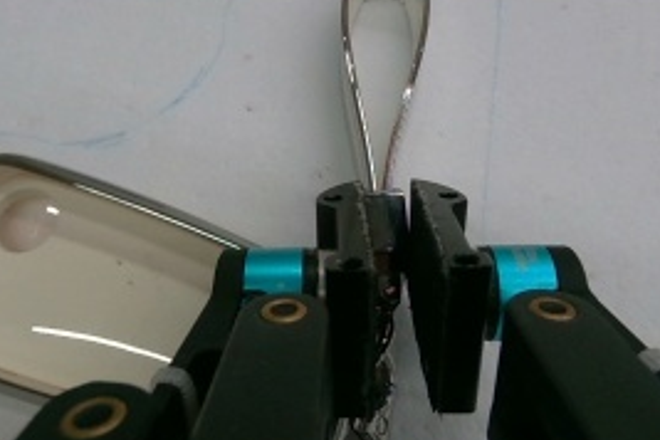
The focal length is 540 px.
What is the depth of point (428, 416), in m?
0.10
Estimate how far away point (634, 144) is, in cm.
13.1
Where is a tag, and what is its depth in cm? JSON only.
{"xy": [55, 285], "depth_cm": 10.8}
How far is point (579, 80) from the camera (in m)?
0.14
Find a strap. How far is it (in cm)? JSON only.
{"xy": [352, 85], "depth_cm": 12.7}
